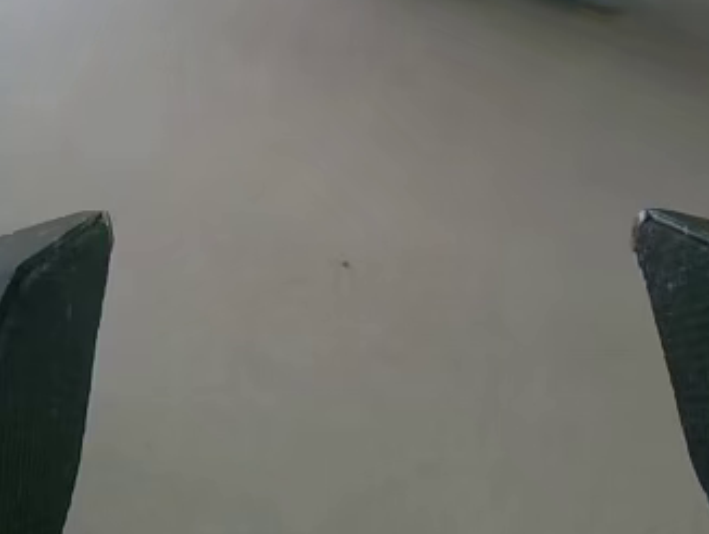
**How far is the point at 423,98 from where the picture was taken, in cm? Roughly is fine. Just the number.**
28

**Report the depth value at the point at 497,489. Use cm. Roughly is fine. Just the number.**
21

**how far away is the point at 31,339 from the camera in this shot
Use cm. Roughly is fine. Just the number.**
7

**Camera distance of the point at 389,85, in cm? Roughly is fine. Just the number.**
29

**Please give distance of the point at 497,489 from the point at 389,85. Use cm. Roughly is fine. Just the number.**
14

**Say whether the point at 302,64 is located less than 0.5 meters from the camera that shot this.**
yes

